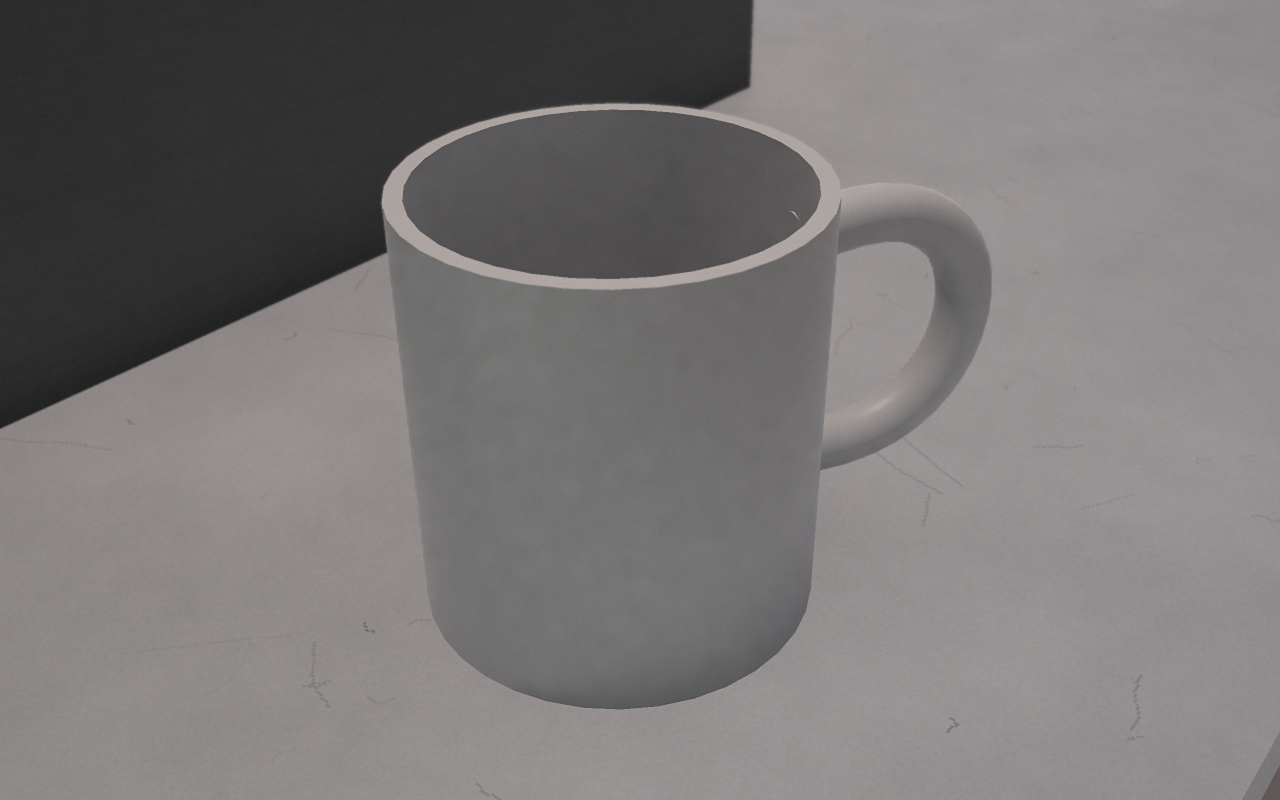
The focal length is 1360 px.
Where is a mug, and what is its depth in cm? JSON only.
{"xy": [645, 398], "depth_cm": 18.5}
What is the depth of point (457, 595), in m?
0.218
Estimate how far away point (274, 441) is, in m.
0.281
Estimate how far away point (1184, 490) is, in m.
0.265
